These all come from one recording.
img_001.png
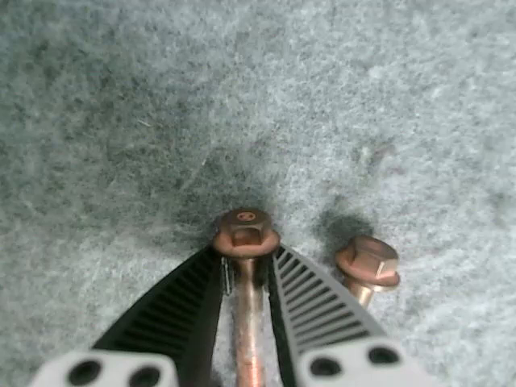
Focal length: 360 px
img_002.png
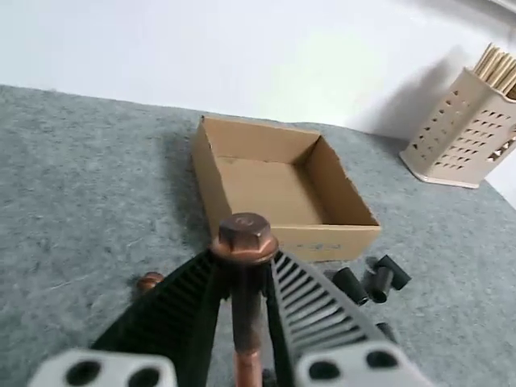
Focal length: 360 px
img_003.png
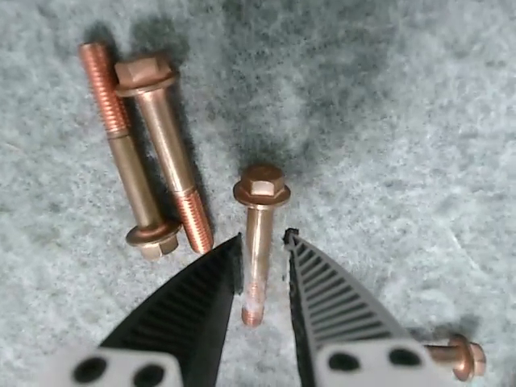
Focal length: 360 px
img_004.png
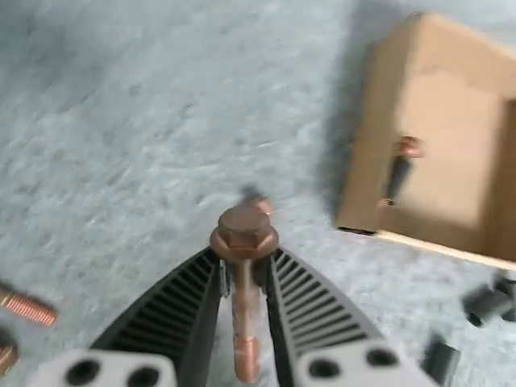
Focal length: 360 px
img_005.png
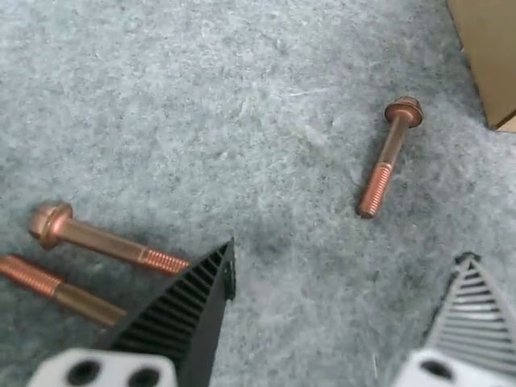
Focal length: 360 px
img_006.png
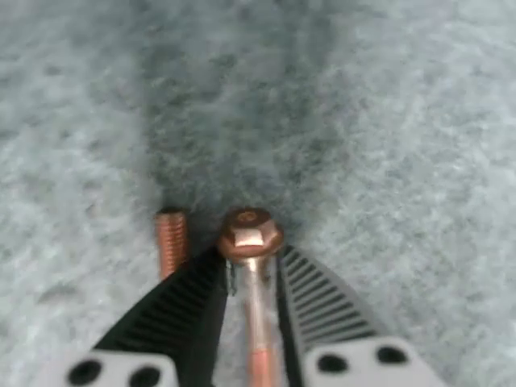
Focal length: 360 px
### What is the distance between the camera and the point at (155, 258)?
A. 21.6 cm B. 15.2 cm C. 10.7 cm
C

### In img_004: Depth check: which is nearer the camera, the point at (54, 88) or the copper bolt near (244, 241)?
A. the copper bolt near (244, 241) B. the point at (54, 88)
A

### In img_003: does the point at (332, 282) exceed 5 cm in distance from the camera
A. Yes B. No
A

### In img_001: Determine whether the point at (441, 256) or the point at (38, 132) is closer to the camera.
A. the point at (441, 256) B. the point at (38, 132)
B

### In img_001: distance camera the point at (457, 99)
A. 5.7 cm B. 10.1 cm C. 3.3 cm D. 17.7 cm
B

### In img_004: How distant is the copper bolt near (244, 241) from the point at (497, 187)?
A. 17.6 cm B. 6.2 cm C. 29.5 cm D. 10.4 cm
C

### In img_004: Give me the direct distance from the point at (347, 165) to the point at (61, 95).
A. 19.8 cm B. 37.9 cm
A

